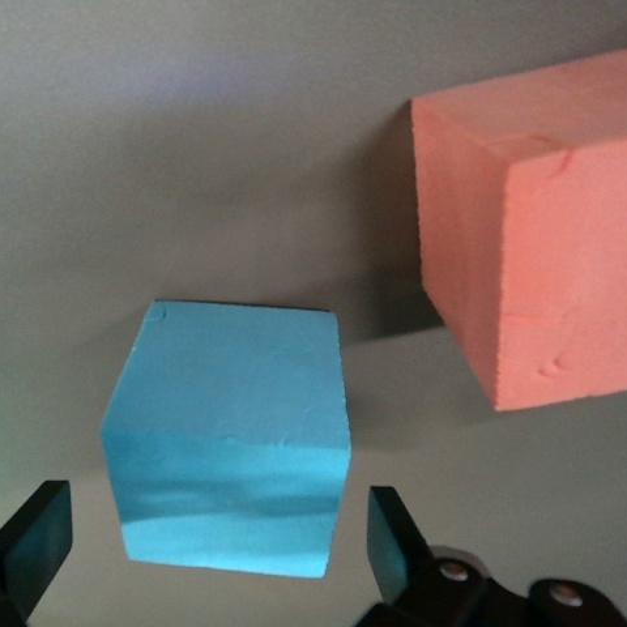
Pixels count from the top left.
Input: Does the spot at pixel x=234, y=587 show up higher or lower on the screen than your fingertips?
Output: Lower.
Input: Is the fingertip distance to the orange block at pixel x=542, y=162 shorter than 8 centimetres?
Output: No.
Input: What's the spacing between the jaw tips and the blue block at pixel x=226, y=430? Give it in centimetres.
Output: 5.6 centimetres.
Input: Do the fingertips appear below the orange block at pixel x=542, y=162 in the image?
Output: Yes.
